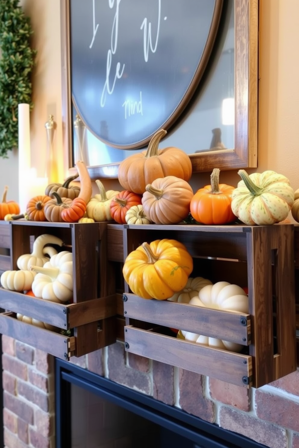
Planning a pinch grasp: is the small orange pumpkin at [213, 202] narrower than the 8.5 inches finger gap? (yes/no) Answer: Yes
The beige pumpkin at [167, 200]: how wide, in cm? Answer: Close to 12.8 centimeters.
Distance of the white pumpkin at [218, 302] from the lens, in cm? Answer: It's roughly 145.5 centimeters from the lens.
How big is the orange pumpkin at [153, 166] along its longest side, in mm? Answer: Roughly 191 millimeters at its longest.
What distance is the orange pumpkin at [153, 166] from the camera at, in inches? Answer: Depth: 64.6 inches.
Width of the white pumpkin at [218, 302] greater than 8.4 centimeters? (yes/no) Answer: Yes
